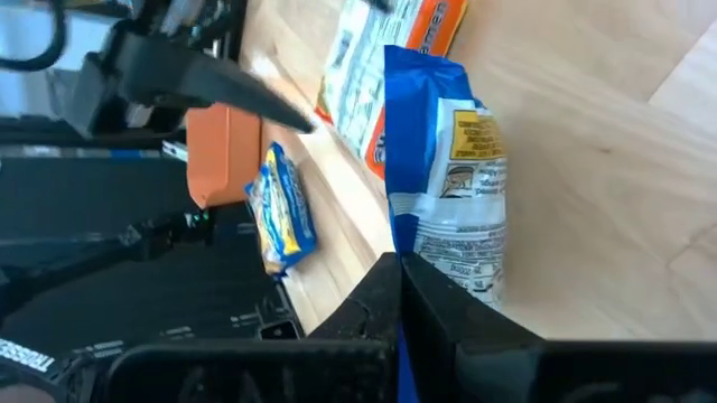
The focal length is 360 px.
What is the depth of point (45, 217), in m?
2.598
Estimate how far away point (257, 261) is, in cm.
298.7
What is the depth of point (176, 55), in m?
0.152
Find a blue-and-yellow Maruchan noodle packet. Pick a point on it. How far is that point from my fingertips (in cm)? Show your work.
Where the fingertips would meet: pixel (394, 266), depth ≈ 10.9 cm
Blue-and-yellow Maruchan noodle packet: pixel (277, 200), depth ≈ 41.3 cm
Ahead = object depth − fingertip depth = 41.3 − 10.9 = 30.4 cm
Right of the fingertips ≈ -10.4 cm
Down from the fingertips ≈ -2.2 cm
Total distance = √(ahead² + right² + down²) = √(30.4² + (-10.4)² + (-2.2)²) = 32.2 cm
